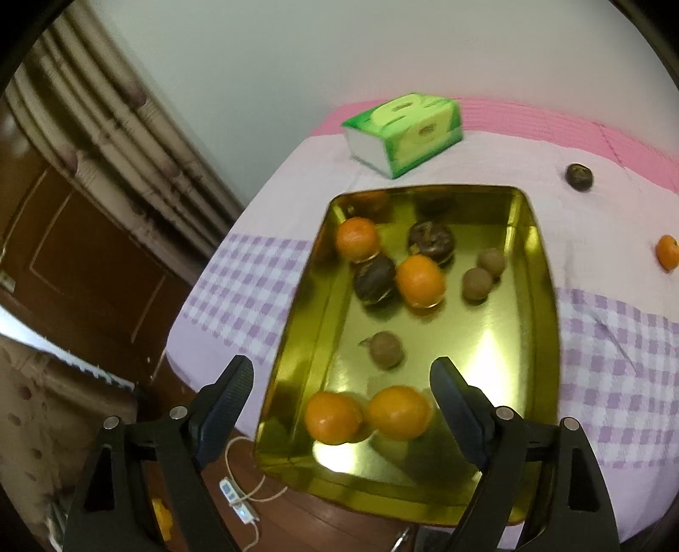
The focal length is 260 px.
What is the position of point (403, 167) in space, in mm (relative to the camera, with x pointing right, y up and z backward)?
(76, 144, -285)

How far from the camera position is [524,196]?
161 mm

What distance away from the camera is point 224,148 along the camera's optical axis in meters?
0.79

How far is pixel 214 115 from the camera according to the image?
640 millimetres

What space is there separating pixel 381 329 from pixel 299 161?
0.33m

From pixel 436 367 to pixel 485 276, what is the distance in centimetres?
10.7

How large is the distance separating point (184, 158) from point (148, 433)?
108.2cm

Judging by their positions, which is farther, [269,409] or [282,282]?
[282,282]

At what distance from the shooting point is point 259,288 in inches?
11.04

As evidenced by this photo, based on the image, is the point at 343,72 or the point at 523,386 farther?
the point at 343,72

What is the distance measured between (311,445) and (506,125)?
0.48 m

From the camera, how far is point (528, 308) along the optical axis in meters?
0.17

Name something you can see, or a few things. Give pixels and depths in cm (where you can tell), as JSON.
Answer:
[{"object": "gold metal tray", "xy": [539, 306], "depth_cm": 14.6}, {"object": "curtain", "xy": [106, 128]}, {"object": "green tissue box", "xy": [403, 132], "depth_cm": 25.1}, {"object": "dark fruit", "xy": [579, 176]}]

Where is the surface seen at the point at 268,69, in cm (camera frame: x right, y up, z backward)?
(-17.4, 52.7, -44.9)

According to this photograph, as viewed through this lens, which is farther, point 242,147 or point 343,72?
point 242,147

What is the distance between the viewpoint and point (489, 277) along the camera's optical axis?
0.569 feet

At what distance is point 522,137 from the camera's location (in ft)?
0.86

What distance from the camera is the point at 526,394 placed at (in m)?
0.14
